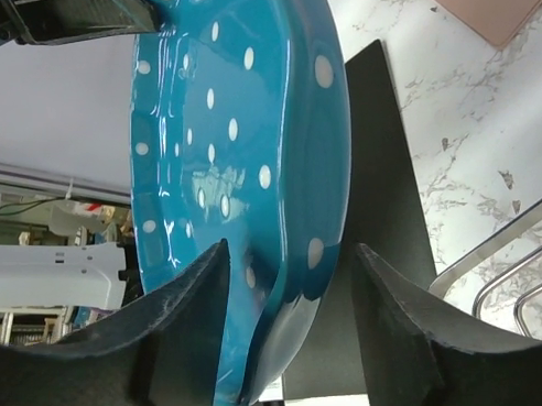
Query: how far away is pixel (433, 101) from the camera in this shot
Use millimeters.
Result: Around 350mm.
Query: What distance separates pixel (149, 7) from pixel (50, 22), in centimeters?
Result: It comes to 7.0cm.
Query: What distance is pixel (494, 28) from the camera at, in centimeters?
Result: I'd estimate 30.9cm.
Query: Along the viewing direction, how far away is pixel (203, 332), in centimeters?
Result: 10.5cm from the camera.
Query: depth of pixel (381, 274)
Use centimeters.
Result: 10.9cm from the camera.
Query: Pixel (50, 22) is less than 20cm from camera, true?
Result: no
